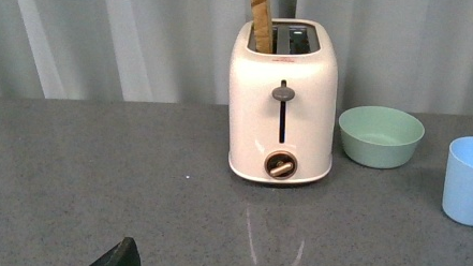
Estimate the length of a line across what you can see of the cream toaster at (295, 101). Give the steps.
Physical span ≈ 12.2 cm
Endpoints: (229, 99), (335, 103)
Apparent span = √((335 - 229)² + (103 - 99)²) = 106 px
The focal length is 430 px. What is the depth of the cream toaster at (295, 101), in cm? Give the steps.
Depth = focal length · physical span / apparent span = 430 · 12.2 / 106 = 49.5 cm
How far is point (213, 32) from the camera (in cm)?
69.2
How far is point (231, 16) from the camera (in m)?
0.66
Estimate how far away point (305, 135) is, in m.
0.50
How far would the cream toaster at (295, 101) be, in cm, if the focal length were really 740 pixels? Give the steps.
Depth = focal length · physical span / apparent span = 740 · 12.2 / 106 = 85.2 cm
